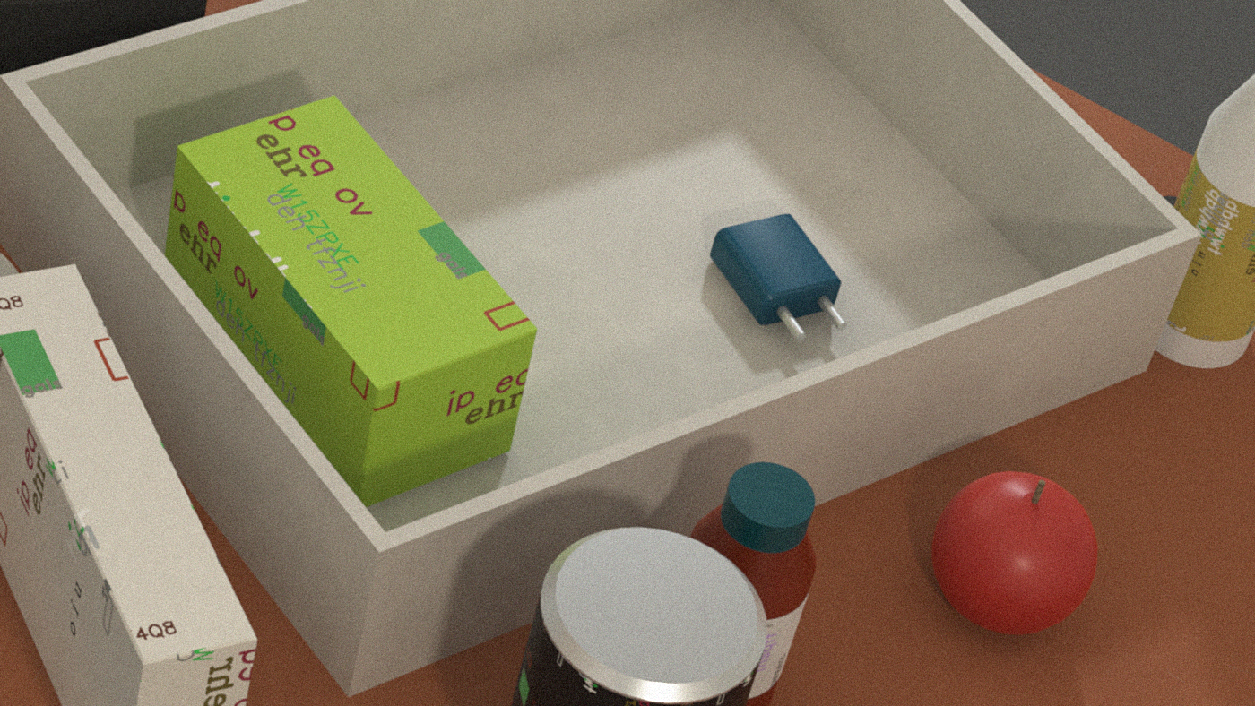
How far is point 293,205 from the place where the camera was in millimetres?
1326

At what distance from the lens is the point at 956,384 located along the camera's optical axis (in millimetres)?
1365

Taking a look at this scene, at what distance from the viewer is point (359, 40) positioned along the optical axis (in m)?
1.44

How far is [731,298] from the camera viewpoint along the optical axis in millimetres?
1433

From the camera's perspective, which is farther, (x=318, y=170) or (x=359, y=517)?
(x=318, y=170)

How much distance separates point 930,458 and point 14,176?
362 millimetres

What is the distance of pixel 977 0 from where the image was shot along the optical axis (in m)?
3.05

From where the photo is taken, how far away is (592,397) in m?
1.38

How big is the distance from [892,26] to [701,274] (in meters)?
0.15

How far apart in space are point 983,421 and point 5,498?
0.38m

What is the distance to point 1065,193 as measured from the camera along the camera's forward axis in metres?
1.45

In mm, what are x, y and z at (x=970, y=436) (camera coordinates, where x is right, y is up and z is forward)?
(132, -32, 1401)

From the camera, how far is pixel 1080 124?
1437mm

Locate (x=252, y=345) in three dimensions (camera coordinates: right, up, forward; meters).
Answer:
(-0.138, 0.003, 1.339)

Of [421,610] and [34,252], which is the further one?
[34,252]

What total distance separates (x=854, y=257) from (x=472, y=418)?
0.22 metres

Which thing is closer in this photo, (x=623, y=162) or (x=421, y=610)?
(x=421, y=610)
